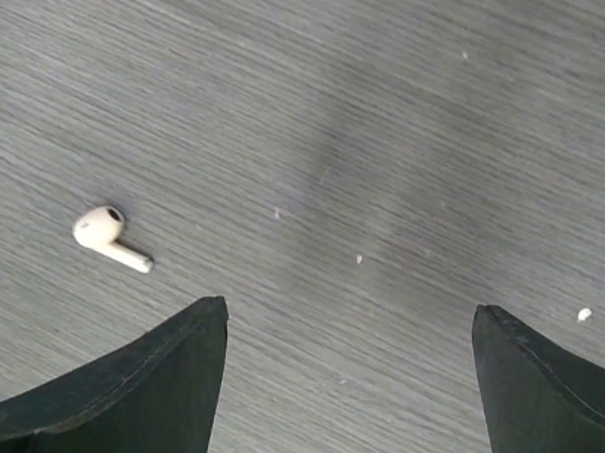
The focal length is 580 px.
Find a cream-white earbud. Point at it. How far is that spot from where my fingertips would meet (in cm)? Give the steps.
Where the fingertips would meet: at (347, 318), depth ≈ 14.9 cm
Cream-white earbud: at (98, 230), depth ≈ 21.8 cm
Forward = object depth - fingertip depth = 21.8 - 14.9 = 6.9 cm
Right of the fingertips ≈ -9.6 cm
Down from the fingertips ≈ -2.5 cm
Total distance = sqrt(forward^2 + right^2 + down^2) = sqrt(6.9^2 + (-9.6)^2 + (-2.5)^2) = 12.1 cm
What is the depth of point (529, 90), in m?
0.184
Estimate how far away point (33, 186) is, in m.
0.232
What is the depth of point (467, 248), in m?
0.201
